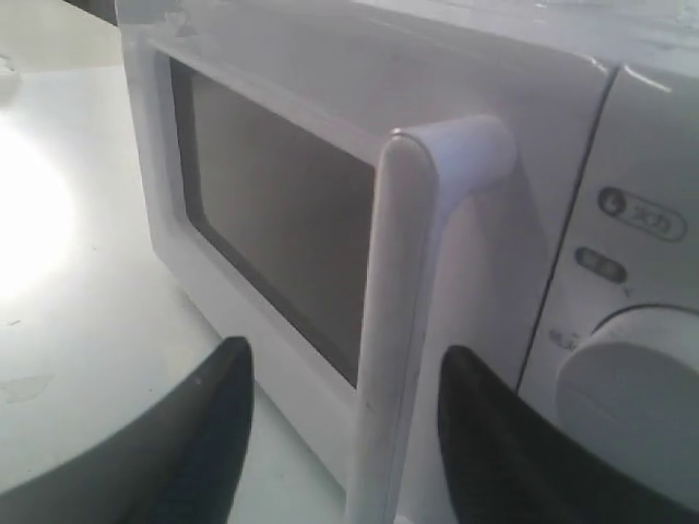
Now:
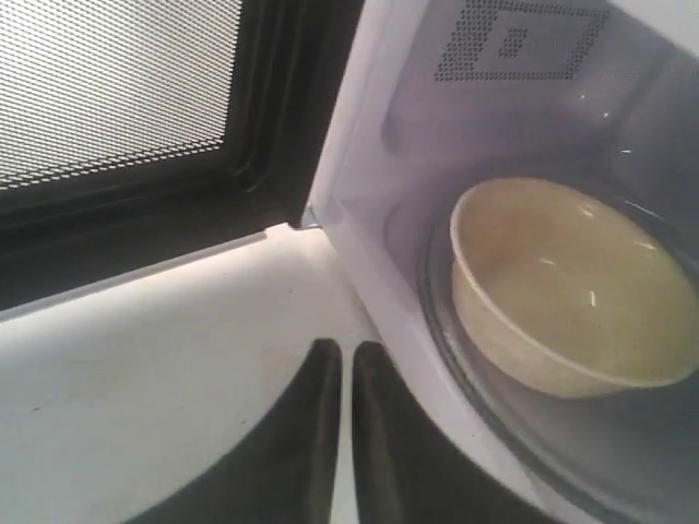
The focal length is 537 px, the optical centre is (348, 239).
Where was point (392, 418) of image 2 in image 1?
on the gripper
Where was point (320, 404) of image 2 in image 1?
on the gripper
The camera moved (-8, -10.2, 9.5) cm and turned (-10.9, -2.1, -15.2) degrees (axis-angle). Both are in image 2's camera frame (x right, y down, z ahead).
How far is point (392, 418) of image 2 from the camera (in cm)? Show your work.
In image 1: it moves with the camera, so can't triangulate
Estimated depth ≈ 8.5 cm
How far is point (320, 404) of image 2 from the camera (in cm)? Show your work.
In image 1: it moves with the camera, so can't triangulate
Estimated depth ≈ 8.8 cm
